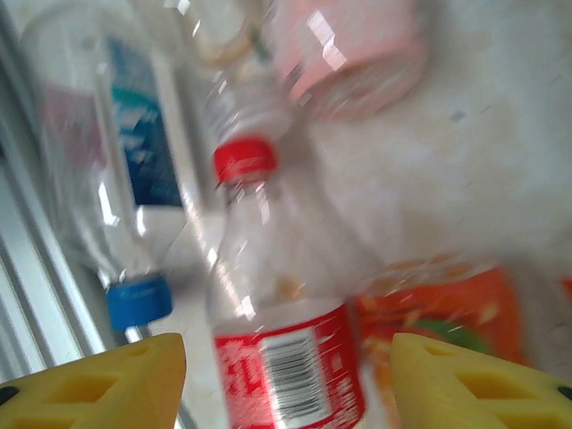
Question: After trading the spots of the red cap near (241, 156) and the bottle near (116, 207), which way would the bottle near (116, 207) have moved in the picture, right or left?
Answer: Right.

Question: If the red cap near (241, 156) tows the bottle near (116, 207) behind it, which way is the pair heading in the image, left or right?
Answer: Right.

